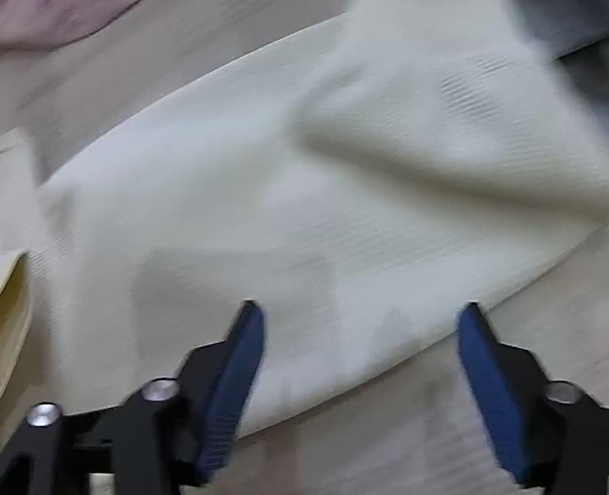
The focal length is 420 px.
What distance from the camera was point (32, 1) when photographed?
1.145ft

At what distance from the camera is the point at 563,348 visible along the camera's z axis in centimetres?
19.2

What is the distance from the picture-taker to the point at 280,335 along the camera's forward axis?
20.8 cm

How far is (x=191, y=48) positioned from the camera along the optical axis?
298 mm
